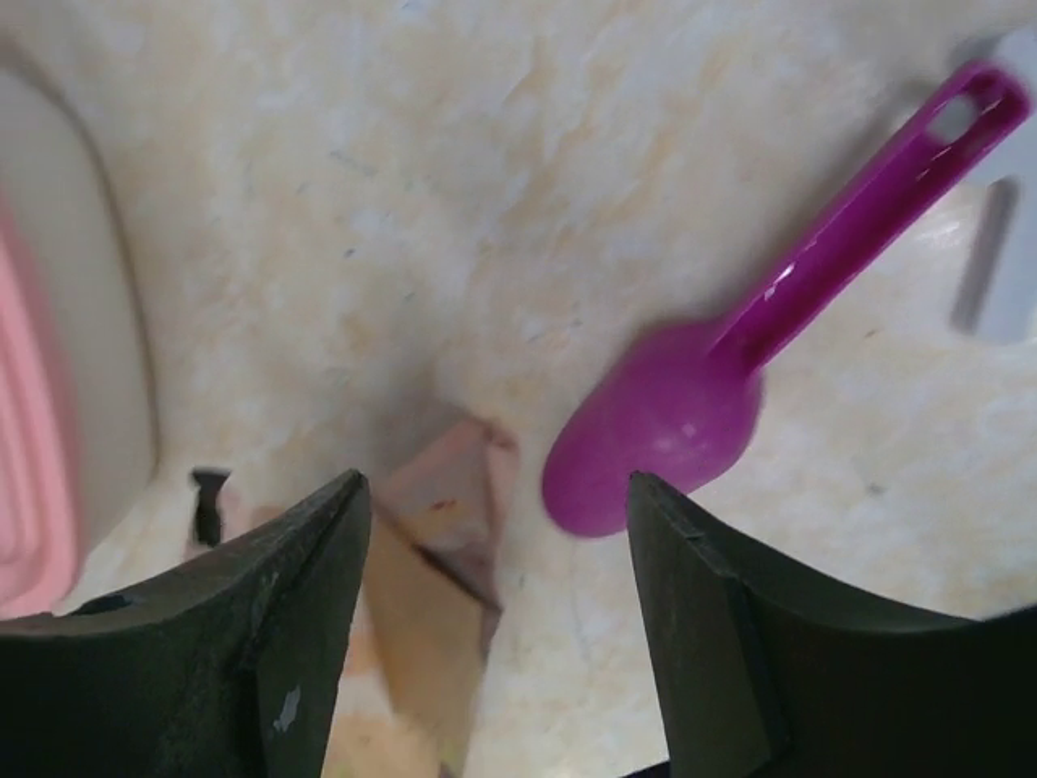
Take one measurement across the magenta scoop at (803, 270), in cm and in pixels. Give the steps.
Physical span ≈ 22.2 cm
Endpoints: (570, 530), (990, 63)
Span in the image = √((990 − 570)² + (530 − 63)²) = 628 px
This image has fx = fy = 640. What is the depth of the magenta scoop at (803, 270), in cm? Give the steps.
Distance = focal length × physical span ÷ span in the image = 640 × 22.2 ÷ 628 = 22.6 cm
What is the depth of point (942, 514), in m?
0.26
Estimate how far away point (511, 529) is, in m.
0.32
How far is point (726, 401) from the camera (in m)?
0.23
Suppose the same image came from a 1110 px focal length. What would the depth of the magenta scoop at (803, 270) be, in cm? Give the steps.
Distance = focal length × physical span ÷ span in the image = 1110 × 22.2 ÷ 628 = 39.2 cm
